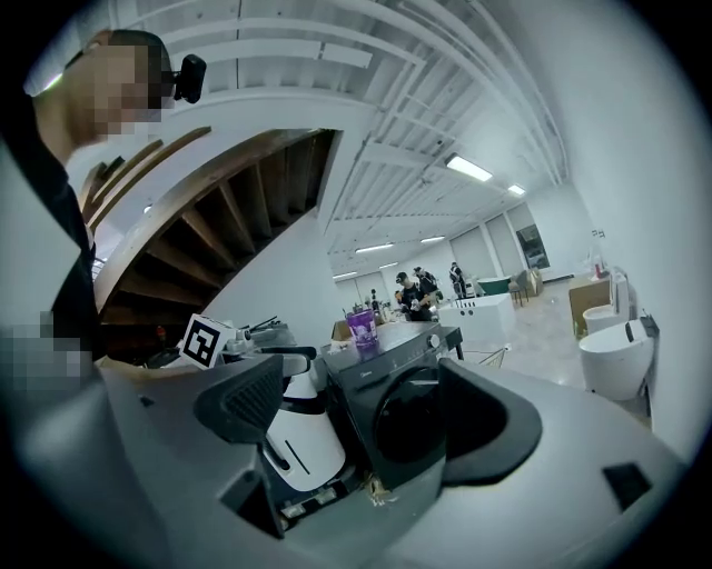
the door at column 406, row 423 range from camera - 0.6 meters
camera distance pixel column 352, row 238 minus pixel column 225, row 275 - 2.4 meters
lens-to-pixel column 383, row 221 distance - 3.4 meters
farther from viewpoint pixel column 283, row 178 vs pixel column 397, row 370 - pixel column 283, row 178
Distance (the door at column 406, row 423, pixel column 253, row 283) - 1.9 meters
